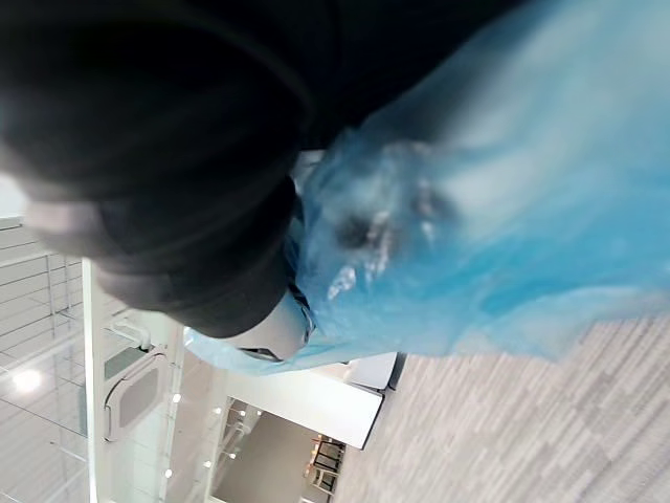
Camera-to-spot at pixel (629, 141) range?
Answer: 6.0 cm
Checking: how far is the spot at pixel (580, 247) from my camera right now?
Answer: 7.3 cm
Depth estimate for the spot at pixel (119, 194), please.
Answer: 4.6 cm
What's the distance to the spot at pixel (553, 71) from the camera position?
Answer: 5.7 cm
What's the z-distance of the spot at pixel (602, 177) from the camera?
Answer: 6.4 cm
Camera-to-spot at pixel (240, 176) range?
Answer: 5.2 cm
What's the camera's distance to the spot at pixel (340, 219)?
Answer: 8.2 cm
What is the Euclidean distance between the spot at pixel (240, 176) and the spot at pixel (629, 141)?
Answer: 7.4 cm
